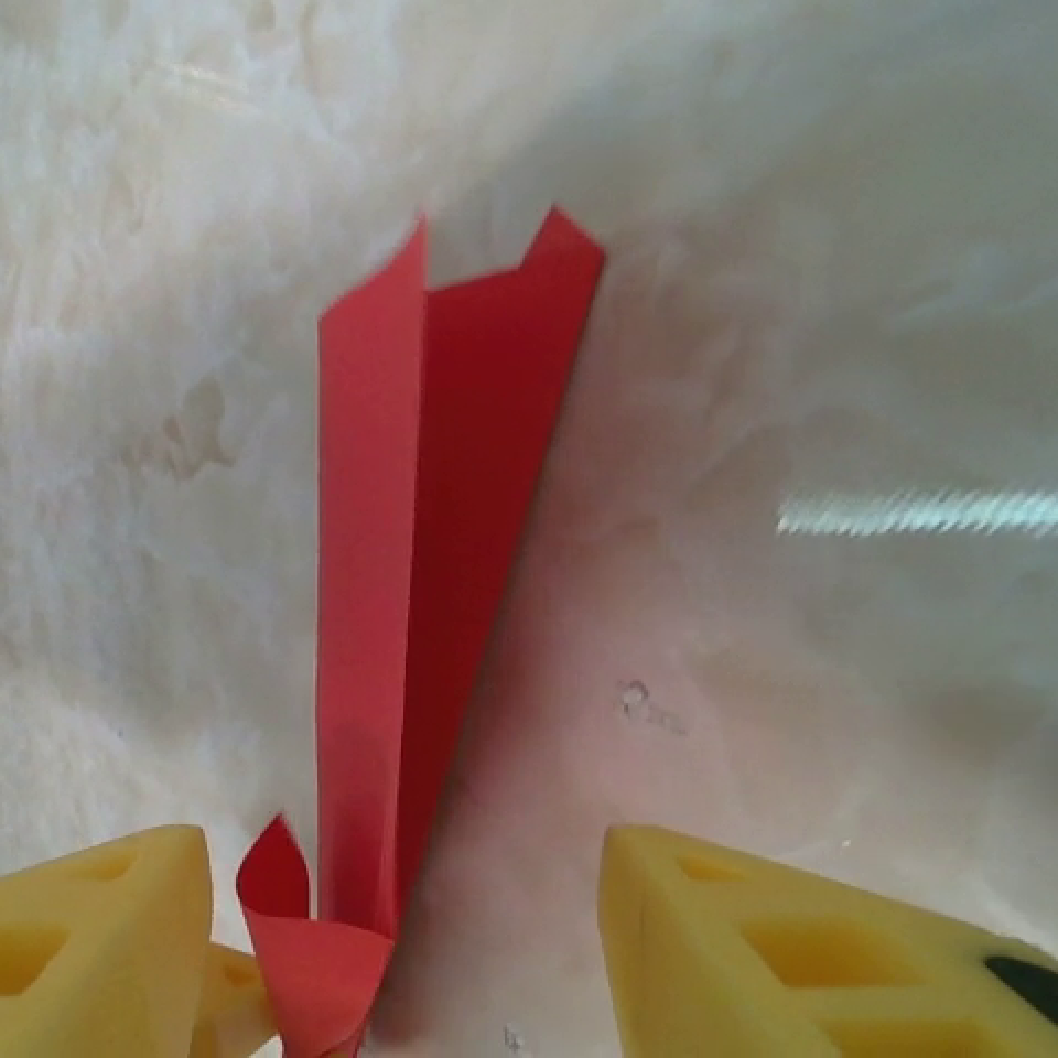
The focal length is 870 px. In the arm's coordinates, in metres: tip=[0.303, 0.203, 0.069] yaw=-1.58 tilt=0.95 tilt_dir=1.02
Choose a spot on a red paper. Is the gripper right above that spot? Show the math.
Red paper: at (441, 384)
Going straight down, the gripper lands at: (711, 763)
Error right in the image ≈ -0.052 m
Error up in the image ≈ 0.064 m
Image right, in the arm's axes = (cos(yaw), sin(yaw)) = (cos(-1.58), sin(-1.58)) = (-0.009, -1.000)
Image up, in the arm's axes = (-sin(yaw), cos(yaw)) = (1.000, -0.009)
Move = error right × image right + error up × image up = -0.052 × (-0.009, -1.000) + 0.064 × (1.000, -0.009) = (0.064, 0.051) m
New position = tip + move = (0.303, 0.203) + (0.064, 0.051) = (0.367, 0.254) m
Distance to move = √(0.064² + 0.051²) = 0.082 m
Lined up (within 0.02 m)? 0.082 ≥ 0.02, so no
